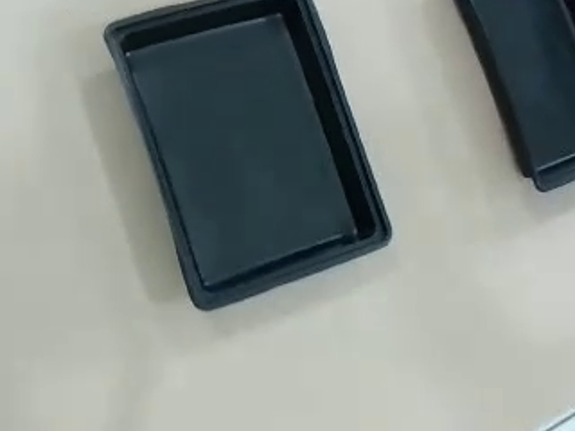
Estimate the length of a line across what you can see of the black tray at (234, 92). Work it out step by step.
Actual size ~ 18.8 cm
Edge pixels: (203, 0), (295, 276)
Size in pixels = sqrt((295 - 203)**2 + (276 - 0)**2) = 291 px
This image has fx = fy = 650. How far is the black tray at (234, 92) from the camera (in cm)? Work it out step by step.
Depth = focal length * actual size / size in pixels = 650 * 18.8 / 291 = 42.0 cm
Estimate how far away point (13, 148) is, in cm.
39.2
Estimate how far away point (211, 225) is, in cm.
42.1
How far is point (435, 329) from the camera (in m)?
0.462
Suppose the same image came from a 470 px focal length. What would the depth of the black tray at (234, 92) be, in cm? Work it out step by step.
Depth = focal length * actual size / size in pixels = 470 * 18.8 / 291 = 30.4 cm
